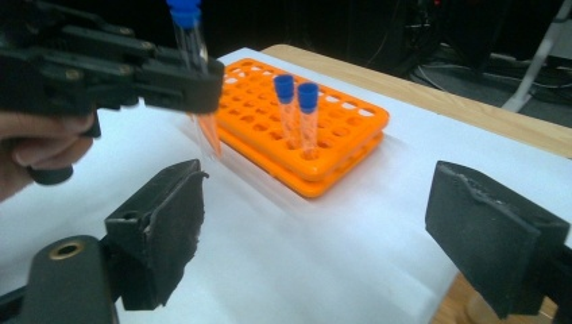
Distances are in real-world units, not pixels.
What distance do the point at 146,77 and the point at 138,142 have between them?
26.5cm

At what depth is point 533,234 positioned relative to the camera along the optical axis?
5.8 centimetres

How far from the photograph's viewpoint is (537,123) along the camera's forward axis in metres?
0.377

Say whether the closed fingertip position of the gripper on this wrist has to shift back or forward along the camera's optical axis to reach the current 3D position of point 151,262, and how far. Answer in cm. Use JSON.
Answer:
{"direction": "back", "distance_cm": 4.6}

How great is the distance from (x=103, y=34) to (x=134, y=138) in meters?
0.244

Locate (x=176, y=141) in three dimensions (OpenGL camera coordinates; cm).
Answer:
(-14.1, 2.6, -37.7)

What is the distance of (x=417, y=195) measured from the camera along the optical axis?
28.1 centimetres

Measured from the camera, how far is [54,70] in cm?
12.9

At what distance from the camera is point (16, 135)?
152 mm

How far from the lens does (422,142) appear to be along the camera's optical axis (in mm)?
337

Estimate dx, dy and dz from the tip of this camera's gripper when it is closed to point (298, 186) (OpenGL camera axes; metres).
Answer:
(0.004, -0.017, -0.161)

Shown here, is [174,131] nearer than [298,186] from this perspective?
No

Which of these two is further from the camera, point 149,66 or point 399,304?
point 399,304

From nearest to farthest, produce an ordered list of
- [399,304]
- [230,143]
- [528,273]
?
[528,273] < [399,304] < [230,143]

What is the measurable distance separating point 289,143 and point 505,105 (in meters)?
1.558

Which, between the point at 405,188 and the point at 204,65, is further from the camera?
the point at 405,188

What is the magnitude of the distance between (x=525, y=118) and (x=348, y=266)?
34.1 centimetres

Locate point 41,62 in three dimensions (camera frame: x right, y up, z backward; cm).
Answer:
(-10.9, 4.4, -13.0)

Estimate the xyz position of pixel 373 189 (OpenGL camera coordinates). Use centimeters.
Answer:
(8.7, -2.8, -29.0)

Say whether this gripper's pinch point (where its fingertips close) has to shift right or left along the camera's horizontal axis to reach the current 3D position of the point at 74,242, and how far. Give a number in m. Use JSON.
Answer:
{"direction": "left", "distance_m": 0.054}

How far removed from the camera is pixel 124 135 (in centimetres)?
39.7

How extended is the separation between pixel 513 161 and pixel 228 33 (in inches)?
49.93

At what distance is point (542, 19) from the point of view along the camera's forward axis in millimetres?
1559

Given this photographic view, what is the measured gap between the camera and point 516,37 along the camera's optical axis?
65.56 inches

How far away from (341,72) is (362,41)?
1.080 m

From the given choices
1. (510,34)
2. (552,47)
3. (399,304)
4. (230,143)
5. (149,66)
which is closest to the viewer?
(149,66)

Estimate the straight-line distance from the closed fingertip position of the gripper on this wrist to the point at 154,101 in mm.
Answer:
98
